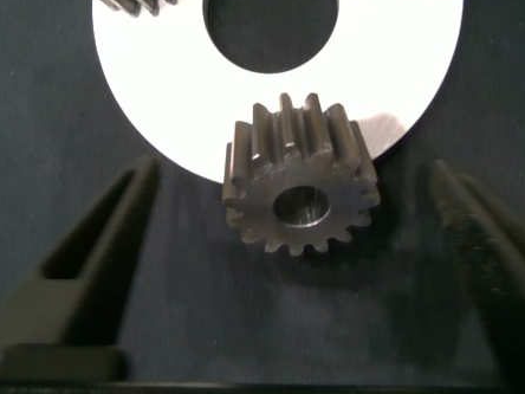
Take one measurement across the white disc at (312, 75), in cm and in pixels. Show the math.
Actual size ≈ 12.8 cm
Edge pixels: (105, 75), (444, 75)
Apparent size = 444 - 105 = 339 px
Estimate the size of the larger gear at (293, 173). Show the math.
Actual size ≈ 4.1 cm
Edge pixels: (224, 182), (372, 164)
Apparent size = sqrt((372 - 224)^2 + (182 - 164)^2) = 149 px
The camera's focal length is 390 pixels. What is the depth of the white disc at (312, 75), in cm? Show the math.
Depth = focal length * actual size / apparent size = 390 * 12.8 / 339 = 14.7 cm
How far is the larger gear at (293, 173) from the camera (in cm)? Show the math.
Depth = focal length * actual size / apparent size = 390 * 4.1 / 149 = 10.7 cm
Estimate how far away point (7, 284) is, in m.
0.166
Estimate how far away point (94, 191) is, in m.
0.160
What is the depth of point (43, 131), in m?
0.160
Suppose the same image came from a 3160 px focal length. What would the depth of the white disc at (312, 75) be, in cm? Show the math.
Depth = focal length * actual size / apparent size = 3160 * 12.8 / 339 = 119.3 cm
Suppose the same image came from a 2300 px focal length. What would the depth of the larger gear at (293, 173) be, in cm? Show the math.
Depth = focal length * actual size / apparent size = 2300 * 4.1 / 149 = 63.3 cm
